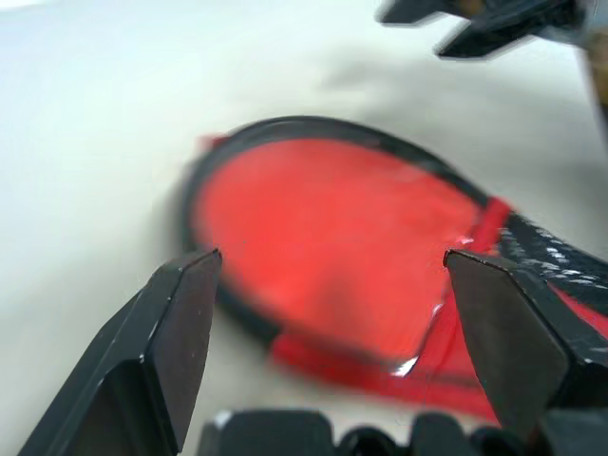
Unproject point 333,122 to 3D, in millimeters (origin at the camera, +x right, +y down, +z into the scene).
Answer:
(24, -80, 274)

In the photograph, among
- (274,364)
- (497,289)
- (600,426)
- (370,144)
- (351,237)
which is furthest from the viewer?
(370,144)

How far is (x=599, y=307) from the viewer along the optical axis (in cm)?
19.4

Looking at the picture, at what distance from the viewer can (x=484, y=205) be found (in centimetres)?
23.9

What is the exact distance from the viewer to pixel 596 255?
0.778ft

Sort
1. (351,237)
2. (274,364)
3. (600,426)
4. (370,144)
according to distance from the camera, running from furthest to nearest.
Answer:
(370,144), (351,237), (274,364), (600,426)

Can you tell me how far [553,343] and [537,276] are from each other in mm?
18

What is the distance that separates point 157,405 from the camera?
0.06 m

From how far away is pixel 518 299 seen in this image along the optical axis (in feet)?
0.24

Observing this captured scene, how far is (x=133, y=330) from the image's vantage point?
0.06 metres

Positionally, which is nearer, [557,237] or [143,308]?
[143,308]

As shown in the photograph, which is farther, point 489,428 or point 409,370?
point 409,370

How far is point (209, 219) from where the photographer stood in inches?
7.52

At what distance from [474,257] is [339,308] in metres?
0.09

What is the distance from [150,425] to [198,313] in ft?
0.08

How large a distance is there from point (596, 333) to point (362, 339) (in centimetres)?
11.0

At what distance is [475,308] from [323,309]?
90mm

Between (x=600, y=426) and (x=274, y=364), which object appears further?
(x=274, y=364)

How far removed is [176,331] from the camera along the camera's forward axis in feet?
0.23

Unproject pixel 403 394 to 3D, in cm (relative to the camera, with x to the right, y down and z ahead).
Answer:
(4.2, 6.8, 15.4)

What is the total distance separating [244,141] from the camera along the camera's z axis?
0.791ft

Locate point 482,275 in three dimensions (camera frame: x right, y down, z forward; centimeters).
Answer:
(4.2, 1.0, 8.6)
